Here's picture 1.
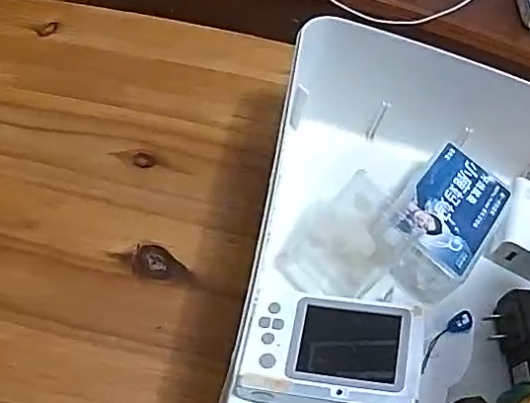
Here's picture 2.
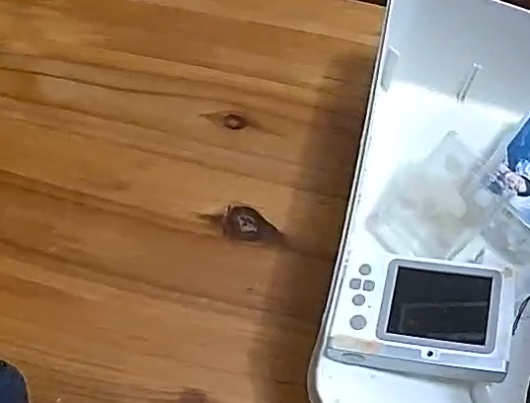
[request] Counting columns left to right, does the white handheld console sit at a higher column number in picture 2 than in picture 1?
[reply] yes
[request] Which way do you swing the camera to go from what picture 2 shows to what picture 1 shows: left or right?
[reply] right
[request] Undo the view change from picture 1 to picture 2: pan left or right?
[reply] right
